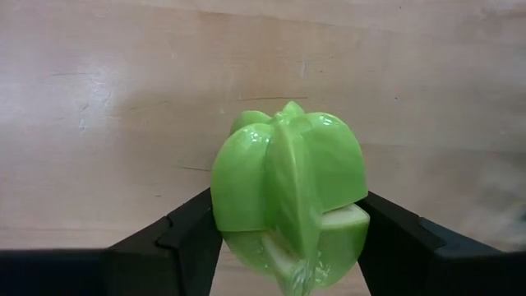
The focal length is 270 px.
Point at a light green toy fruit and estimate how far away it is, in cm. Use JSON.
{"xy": [289, 185], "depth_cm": 7.5}
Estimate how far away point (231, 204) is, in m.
0.082
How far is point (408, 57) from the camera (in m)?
0.104
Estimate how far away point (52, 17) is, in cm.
9.0
